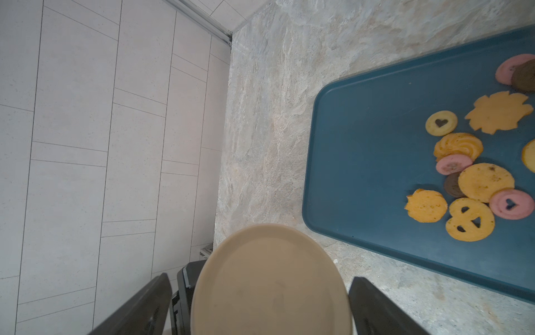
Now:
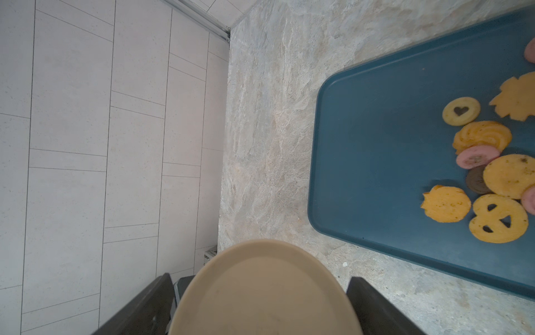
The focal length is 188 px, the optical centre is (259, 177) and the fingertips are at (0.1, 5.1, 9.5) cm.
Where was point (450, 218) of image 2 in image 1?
[429, 218]
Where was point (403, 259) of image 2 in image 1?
[388, 256]
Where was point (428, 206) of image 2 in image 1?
[410, 207]
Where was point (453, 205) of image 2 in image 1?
[432, 207]
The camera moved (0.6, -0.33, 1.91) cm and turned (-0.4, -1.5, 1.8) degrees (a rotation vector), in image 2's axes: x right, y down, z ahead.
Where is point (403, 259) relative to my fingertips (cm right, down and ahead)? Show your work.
Same point in image 1: (388, 256)
Lens distortion: small
Corrected for the turn = (388, 256) rotated by (0.4, 1.5, -1.8) degrees = (397, 252)
Shift in y = 252 - 259 = -7 px, too small to triangulate
Depth ≈ 25.7 cm
Right of the camera ≈ 19.9 cm
Down from the camera ≈ 10.5 cm
From the fingertips = (right, down, depth) - fingertips = (19.9, 10.5, 25.7) - (0.1, 5.1, 9.5) = (19.8, 5.4, 16.2) cm
Would the fingertips close on that exact spot? no
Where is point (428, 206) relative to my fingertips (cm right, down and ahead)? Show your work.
Same point in image 1: (410, 207)
Lens distortion: small
Corrected for the turn = (410, 207) rotated by (0.4, 1.5, -1.8) degrees = (419, 201)
Shift in x = 419 - 428 = -9 px, too small to triangulate
Depth ≈ 23.5 cm
Right of the camera ≈ 21.3 cm
Down from the camera ≈ 3.3 cm
From the fingertips = (right, down, depth) - fingertips = (21.3, 3.3, 23.5) - (0.1, 5.1, 9.5) = (21.2, -1.8, 14.0) cm
Would the fingertips close on that exact spot? no
